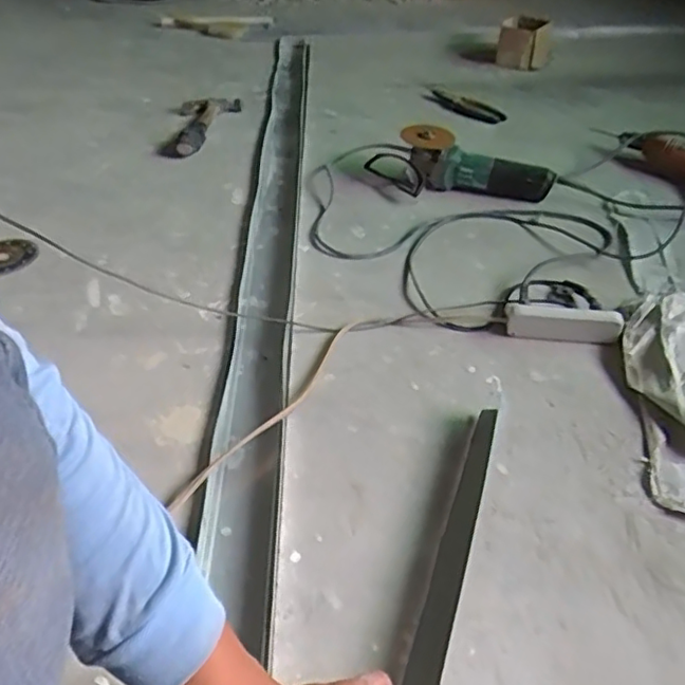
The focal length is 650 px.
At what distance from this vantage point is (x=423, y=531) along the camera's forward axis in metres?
0.665

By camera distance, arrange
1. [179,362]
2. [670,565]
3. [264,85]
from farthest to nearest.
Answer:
[264,85] > [179,362] > [670,565]

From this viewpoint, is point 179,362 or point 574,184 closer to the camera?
point 179,362

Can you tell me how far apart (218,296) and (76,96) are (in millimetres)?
1061

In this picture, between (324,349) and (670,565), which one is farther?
(324,349)

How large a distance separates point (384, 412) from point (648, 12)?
1.941 metres

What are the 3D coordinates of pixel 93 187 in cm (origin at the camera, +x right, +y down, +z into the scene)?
(-48.3, -30.1, 126.6)

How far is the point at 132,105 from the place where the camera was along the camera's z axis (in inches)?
61.43

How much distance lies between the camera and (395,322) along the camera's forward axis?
3.015ft

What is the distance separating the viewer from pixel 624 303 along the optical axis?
37.38 inches

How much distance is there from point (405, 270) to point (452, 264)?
0.081m

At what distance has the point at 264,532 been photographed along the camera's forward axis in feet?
2.310

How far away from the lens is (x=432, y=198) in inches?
46.79

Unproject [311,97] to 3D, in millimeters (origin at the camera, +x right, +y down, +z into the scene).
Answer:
(-79, -618, 1648)

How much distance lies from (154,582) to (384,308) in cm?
61.4

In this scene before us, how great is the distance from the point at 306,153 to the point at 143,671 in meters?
1.127

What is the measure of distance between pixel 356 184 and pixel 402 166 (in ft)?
0.319

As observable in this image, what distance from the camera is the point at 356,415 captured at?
31.10 inches

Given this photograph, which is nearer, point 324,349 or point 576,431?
point 576,431

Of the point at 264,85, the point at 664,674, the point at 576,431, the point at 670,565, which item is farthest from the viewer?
the point at 264,85

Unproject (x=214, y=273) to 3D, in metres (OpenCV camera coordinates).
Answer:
(-0.202, -0.109, 1.027)

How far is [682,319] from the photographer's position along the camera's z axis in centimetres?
85.9

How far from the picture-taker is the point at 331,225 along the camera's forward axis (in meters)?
1.132
